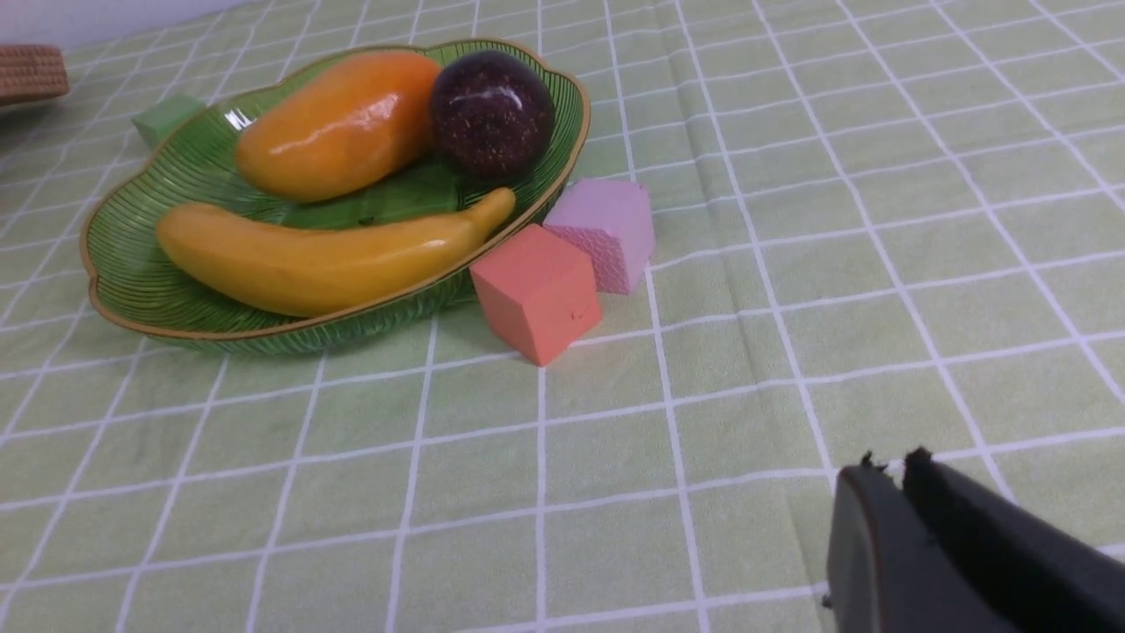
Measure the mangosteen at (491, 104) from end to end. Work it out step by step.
Physical span ≈ 6.1 cm
Opposite edges: (483, 50), (503, 183)
Span in the image = √((503 − 483)² + (183 − 50)²) = 134 px
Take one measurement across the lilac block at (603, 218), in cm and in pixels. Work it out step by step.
Physical span ≈ 4.7 cm
Opposite edges: (573, 183), (645, 266)
Span in the image = √((645 − 573)² + (266 − 183)²) = 110 px
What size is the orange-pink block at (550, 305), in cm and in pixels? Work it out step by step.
Physical span ≈ 4.8 cm
Opposite edges: (501, 245), (577, 338)
Span in the image = √((577 − 501)² + (338 − 245)²) = 120 px
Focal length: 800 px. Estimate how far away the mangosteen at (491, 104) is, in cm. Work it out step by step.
Distance from the camera = focal length × physical span / span in the image = 800 × 6.1 / 134 = 36.4 cm
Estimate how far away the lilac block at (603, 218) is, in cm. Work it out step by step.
Distance from the camera = focal length × physical span / span in the image = 800 × 4.7 / 110 = 34.2 cm
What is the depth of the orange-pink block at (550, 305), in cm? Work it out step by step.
Distance from the camera = focal length × physical span / span in the image = 800 × 4.8 / 120 = 32.0 cm
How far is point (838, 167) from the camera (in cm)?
37.4
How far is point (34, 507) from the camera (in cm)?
31.5
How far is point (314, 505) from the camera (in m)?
0.289
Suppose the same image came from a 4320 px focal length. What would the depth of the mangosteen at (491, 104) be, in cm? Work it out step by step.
Distance from the camera = focal length × physical span / span in the image = 4320 × 6.1 / 134 = 196.7 cm
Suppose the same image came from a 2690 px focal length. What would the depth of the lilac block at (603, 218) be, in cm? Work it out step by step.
Distance from the camera = focal length × physical span / span in the image = 2690 × 4.7 / 110 = 114.9 cm
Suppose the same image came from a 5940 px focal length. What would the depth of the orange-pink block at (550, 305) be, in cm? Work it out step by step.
Distance from the camera = focal length × physical span / span in the image = 5940 × 4.8 / 120 = 237.6 cm
